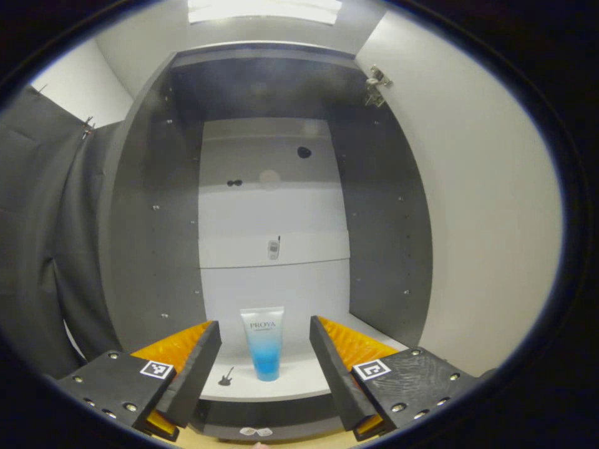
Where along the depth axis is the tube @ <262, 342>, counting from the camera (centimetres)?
Roughly 20.2 cm.
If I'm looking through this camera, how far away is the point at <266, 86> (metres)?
Estimated at 0.342 m.
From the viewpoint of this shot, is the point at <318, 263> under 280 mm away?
no
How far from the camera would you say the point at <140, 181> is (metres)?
Around 0.176 m.
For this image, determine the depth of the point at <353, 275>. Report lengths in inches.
I'd estimate 18.0 in.
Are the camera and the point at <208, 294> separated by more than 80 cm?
no
